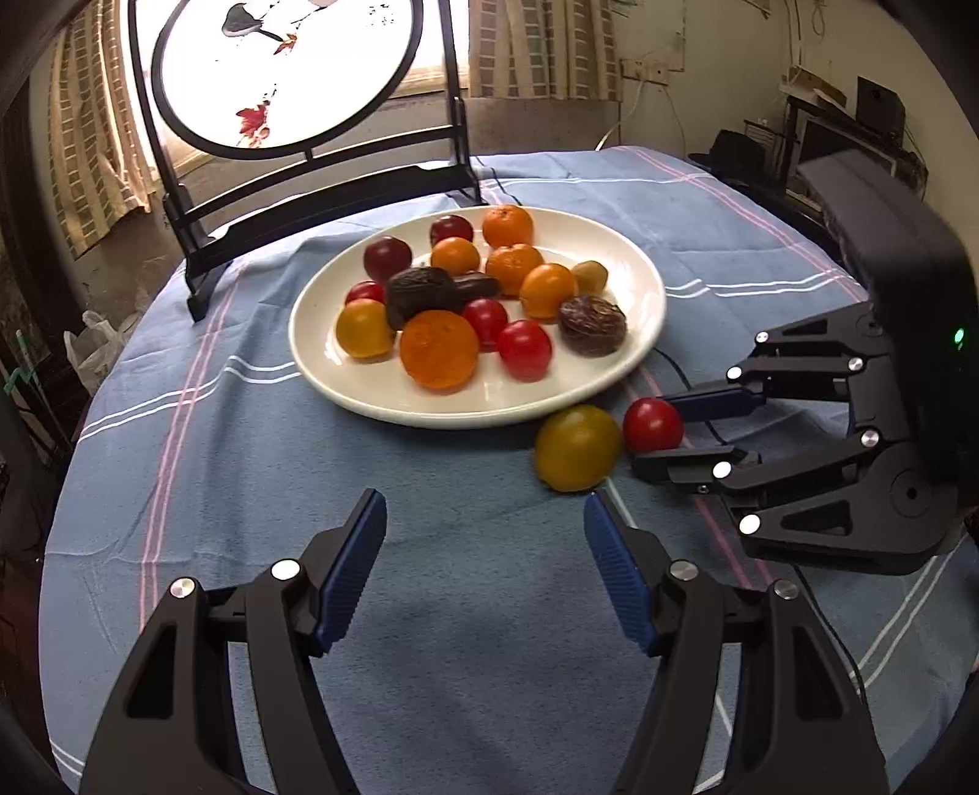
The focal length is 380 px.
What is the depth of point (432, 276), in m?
0.195
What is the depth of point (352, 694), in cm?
11.2
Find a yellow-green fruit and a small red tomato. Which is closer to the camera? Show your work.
Yellow-green fruit: at (579, 443), depth ≈ 15.4 cm
Small red tomato: at (525, 349), depth ≈ 19.3 cm
Comparison: 15.4 < 19.3
Closer: yellow-green fruit
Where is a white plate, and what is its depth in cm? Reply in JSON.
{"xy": [379, 390], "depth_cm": 21.3}
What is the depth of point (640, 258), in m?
0.242
